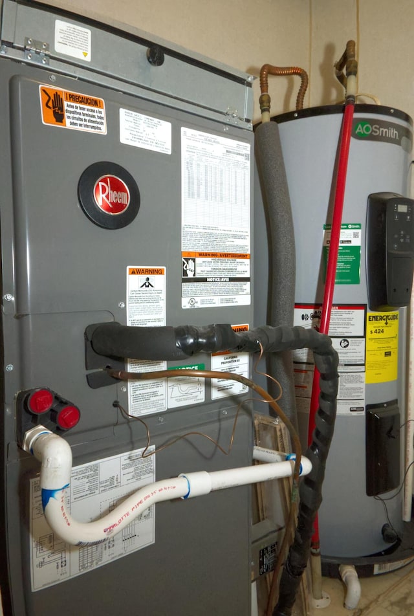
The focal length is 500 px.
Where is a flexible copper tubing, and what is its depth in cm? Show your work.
Position in the image: (282, 72)
Opposite edges: (260, 84), (308, 81)
Apparent size = sqrt((308 - 260)**2 + (84 - 81)**2) = 48 px
Real size ~ 12.1 cm
Depth = focal length * real size / apparent size = 500 * 12.1 / 48 = 126.0 cm
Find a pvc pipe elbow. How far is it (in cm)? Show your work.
Position in the image: (53, 460)
Opposite edges: (47, 431), (59, 489)
Apparent size = sqrt((59 - 47)**2 + (489 - 431)**2) = 59 px
Real size ~ 7.3 cm
Depth = focal length * real size / apparent size = 500 * 7.3 / 59 = 61.9 cm
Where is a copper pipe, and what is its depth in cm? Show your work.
Position in the image: (347, 64)
Opposite edges: (341, 85), (352, 41)
Apparent size = sqrt((352 - 341)**2 + (85 - 41)**2) = 45 px
Real size ~ 10.6 cm
Depth = focal length * real size / apparent size = 500 * 10.6 / 45 = 117.8 cm
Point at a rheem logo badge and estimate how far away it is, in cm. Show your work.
Position in the image: (111, 195)
Opposite edges: (101, 177), (121, 213)
Apparent size = sqrt((121 - 101)**2 + (213 - 177)**2) = 41 px
Real size ~ 6.1 cm
Depth = focal length * real size / apparent size = 500 * 6.1 / 41 = 74.4 cm
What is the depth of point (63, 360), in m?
0.724
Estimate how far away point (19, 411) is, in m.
0.687
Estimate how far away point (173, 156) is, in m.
0.818
